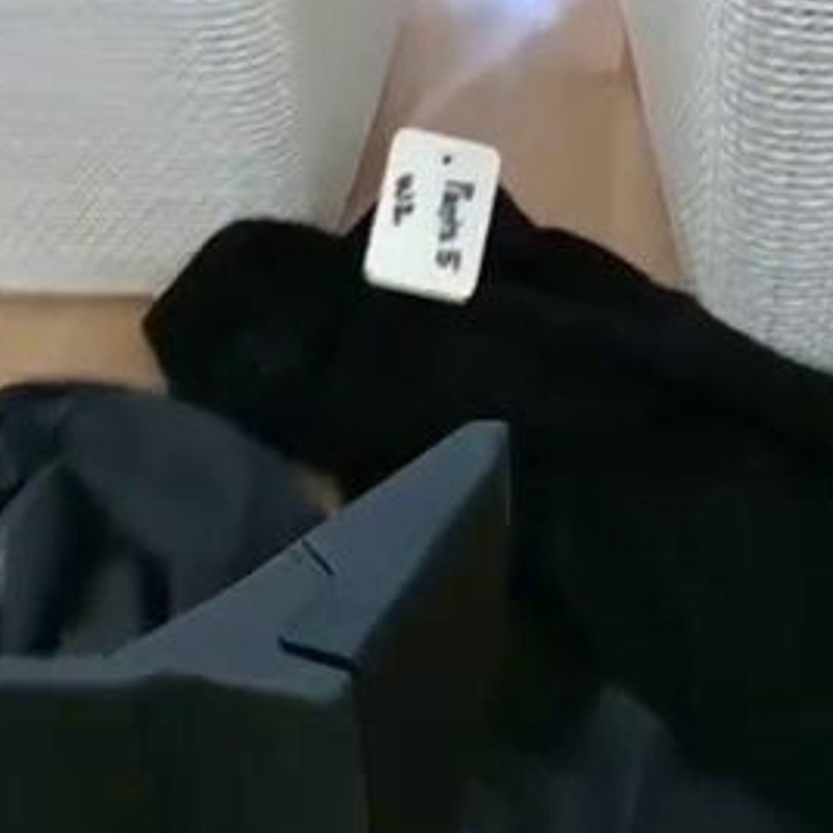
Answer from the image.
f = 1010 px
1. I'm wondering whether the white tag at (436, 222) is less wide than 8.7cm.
Yes
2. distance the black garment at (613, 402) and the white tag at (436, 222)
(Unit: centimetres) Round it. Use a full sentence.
From the black garment at (613, 402) to the white tag at (436, 222) it is 8cm.
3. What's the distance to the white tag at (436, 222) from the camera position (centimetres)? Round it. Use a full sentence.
The white tag at (436, 222) sits 32cm from the camera.
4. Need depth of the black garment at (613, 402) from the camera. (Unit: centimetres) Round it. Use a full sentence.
The distance between the lens and the black garment at (613, 402) is 30cm.
